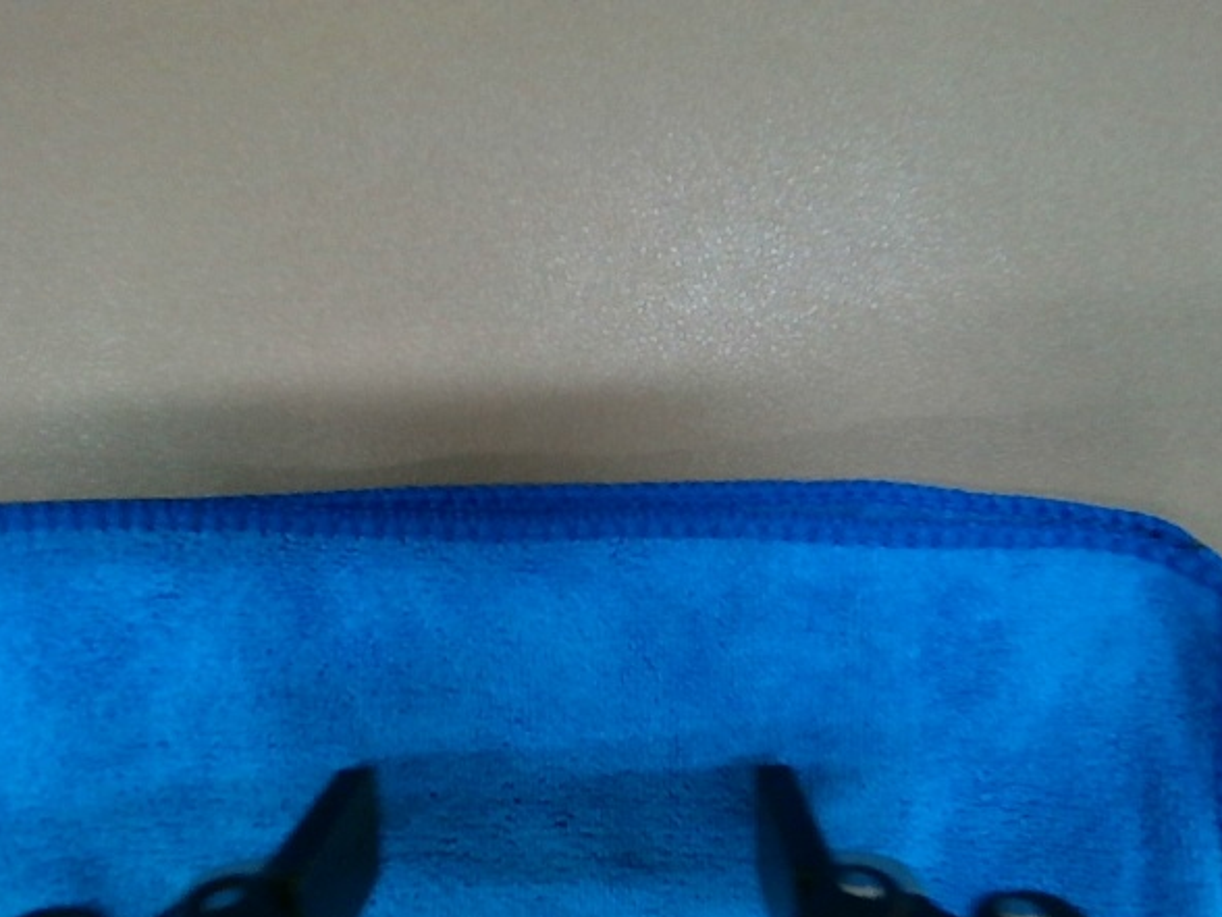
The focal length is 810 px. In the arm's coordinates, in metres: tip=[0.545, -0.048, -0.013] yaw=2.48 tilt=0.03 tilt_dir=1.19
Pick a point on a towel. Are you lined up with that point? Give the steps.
Towel: pixel (614, 647)
Going straight down, the gripper lands at: (565, 795)
Gap right in the picture: about 0.010 m
Gap up in the picture: about 0.037 m
Picture right, in the arm's axes = (cos(yaw), sin(yaw)) = (cos(2.48), sin(2.48)) = (-0.789, 0.614)
Picture up, in the arm's axes = (-sin(yaw), cos(yaw)) = (-0.614, -0.789)
Move = gap right * picture right + gap up * picture up = 0.010 * (-0.789, 0.614) + 0.037 * (-0.614, -0.789) = (-0.031, -0.023) m
Target = tip + move = (0.545, -0.048) + (-0.031, -0.023) = (0.514, -0.071) m
Distance to move = sqrt((-0.031)^2 + (-0.023)^2) = 0.039 m
Lined up (within 0.02 m)? 0.039 >= 0.02, so no
